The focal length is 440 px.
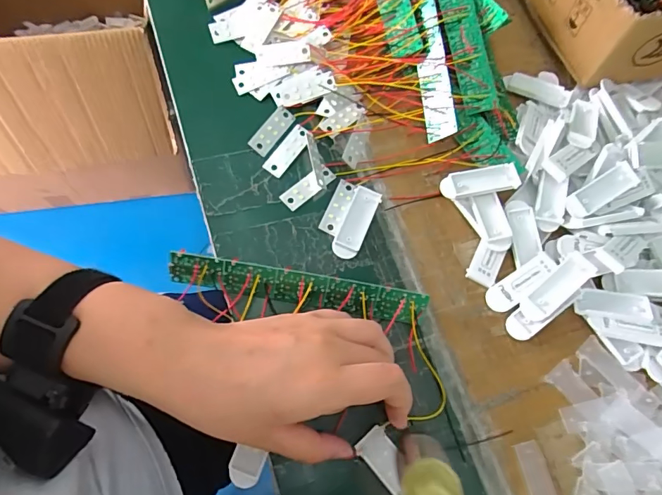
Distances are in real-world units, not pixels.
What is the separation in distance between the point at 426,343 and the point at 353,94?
0.676ft

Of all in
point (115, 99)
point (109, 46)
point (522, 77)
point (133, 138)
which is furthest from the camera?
point (133, 138)

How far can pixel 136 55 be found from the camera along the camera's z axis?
0.690 m

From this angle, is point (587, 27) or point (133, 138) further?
point (133, 138)

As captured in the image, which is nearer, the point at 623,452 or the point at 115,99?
the point at 623,452

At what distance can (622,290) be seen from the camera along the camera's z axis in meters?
0.321

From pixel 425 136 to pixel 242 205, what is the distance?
155 mm

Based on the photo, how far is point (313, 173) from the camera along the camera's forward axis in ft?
1.133

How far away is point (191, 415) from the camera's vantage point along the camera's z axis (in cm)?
23.3

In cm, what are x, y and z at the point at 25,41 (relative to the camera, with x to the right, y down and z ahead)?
(-43.6, -29.5, 63.3)

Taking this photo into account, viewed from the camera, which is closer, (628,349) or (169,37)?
(628,349)

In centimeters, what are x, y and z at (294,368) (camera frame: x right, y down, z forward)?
(-1.9, 6.4, 23.5)

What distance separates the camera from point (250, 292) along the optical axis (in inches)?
11.95

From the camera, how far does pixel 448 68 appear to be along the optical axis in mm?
346

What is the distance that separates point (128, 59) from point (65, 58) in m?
0.088

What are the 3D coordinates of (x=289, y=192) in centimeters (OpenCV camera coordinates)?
(-3.2, -4.2, 33.9)

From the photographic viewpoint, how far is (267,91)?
14.53 inches

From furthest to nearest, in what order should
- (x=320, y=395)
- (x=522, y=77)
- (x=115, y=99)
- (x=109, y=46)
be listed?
(x=115, y=99) → (x=109, y=46) → (x=522, y=77) → (x=320, y=395)

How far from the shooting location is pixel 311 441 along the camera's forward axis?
0.847 feet

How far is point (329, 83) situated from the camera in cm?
36.5

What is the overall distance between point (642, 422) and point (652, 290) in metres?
0.092

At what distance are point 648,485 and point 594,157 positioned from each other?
231mm

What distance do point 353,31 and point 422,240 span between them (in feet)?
0.617
